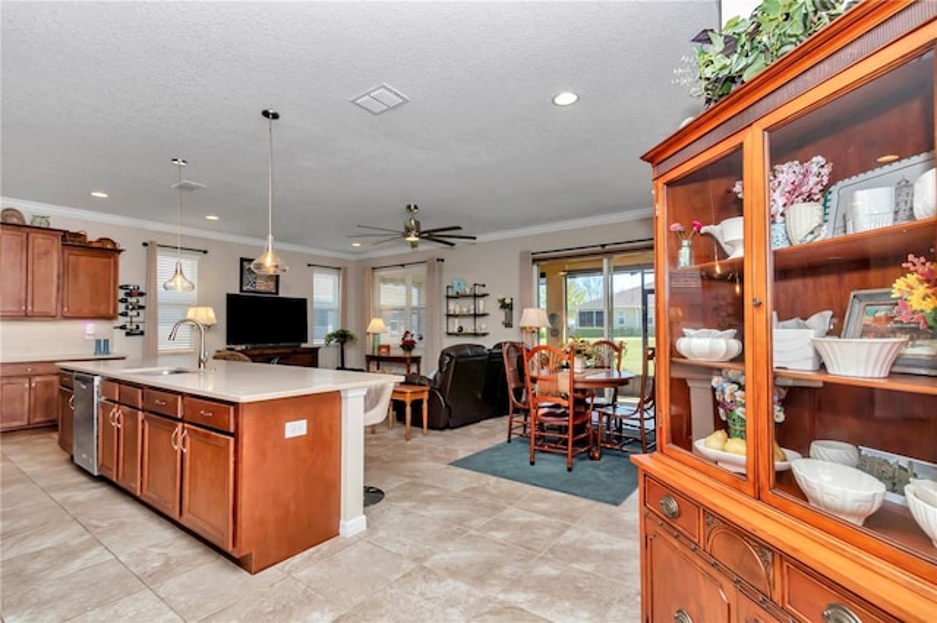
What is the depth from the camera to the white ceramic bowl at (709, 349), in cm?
138.9
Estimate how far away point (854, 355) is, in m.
1.02
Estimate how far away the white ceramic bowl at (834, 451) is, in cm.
117.4
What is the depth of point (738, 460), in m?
1.28
